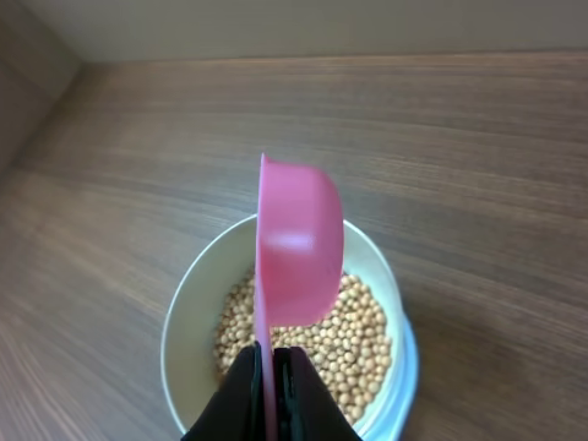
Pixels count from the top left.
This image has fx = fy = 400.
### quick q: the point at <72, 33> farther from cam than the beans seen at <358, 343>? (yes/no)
Yes.

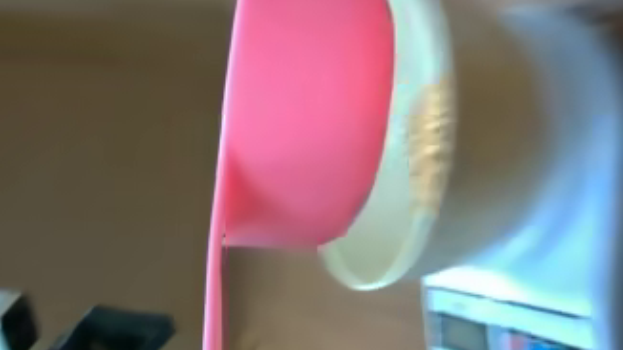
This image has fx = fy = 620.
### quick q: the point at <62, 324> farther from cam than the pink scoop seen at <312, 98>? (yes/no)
Yes.

